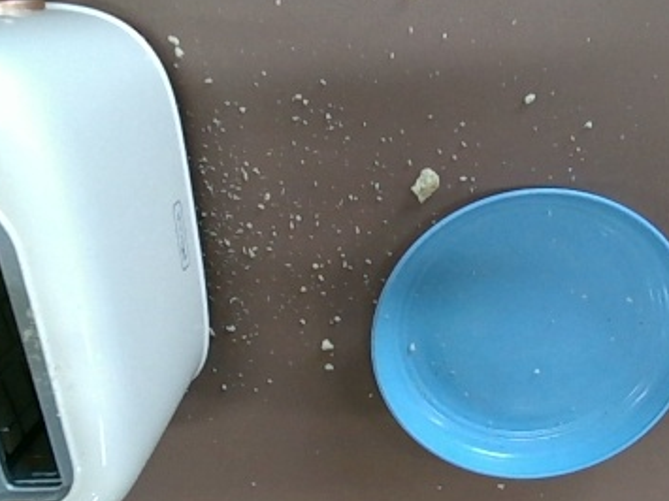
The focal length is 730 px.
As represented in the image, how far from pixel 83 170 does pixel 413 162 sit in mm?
191

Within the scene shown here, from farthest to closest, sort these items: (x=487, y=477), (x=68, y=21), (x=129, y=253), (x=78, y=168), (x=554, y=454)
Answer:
(x=487, y=477)
(x=554, y=454)
(x=68, y=21)
(x=129, y=253)
(x=78, y=168)

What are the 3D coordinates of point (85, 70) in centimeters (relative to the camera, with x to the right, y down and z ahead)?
(-10.3, -7.4, 32.2)

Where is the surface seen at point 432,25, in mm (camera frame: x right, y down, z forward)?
(53, -119, 396)

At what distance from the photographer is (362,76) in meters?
0.408

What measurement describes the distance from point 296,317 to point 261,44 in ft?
0.534

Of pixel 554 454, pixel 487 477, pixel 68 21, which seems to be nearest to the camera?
pixel 68 21

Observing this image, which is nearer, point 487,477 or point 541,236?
point 541,236

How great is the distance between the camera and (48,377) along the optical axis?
30.7 centimetres

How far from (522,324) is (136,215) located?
0.239 meters

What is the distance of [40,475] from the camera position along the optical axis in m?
0.335

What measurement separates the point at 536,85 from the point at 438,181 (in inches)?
2.97

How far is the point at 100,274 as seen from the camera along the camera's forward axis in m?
0.304

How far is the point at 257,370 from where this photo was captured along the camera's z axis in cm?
47.9

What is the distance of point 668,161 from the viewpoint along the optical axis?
1.342 feet

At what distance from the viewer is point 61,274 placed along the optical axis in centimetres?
28.9

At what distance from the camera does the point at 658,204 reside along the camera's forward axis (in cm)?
41.8

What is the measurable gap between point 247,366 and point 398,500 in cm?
14.7

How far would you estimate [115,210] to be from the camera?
12.63 inches

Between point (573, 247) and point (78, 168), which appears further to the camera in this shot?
point (573, 247)

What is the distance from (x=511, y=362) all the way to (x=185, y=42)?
10.58 inches

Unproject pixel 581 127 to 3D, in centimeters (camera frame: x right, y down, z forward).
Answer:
(13.9, -6.9, 40.7)

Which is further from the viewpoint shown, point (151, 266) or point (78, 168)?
point (151, 266)
